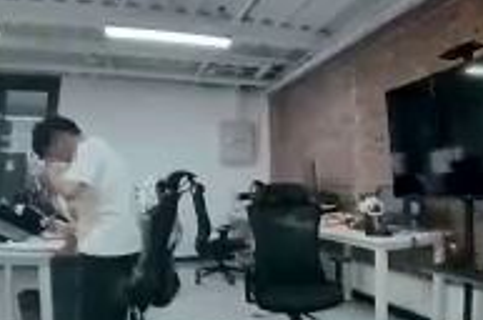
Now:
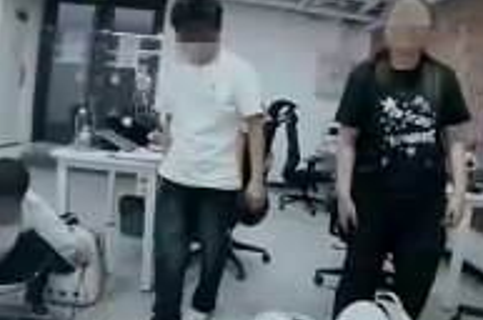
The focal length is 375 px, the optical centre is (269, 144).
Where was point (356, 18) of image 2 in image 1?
[252, 84]
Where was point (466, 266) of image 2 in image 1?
[392, 308]
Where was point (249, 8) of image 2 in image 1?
[144, 83]
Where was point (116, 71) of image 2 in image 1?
[10, 157]
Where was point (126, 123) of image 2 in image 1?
[18, 211]
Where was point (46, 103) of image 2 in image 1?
out of view
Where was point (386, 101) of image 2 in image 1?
moved
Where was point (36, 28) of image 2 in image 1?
out of view
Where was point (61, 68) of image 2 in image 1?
out of view
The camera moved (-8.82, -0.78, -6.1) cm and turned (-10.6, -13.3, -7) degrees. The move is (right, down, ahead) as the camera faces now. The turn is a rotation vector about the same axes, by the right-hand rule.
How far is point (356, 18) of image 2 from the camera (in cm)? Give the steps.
Same point in image 1: (252, 84)
Lens distortion: too large to triangulate
Depth ~ 478.0 cm
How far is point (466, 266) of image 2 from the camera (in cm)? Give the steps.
Same point in image 1: (392, 308)
Lens distortion: too large to triangulate
Depth ~ 278.3 cm
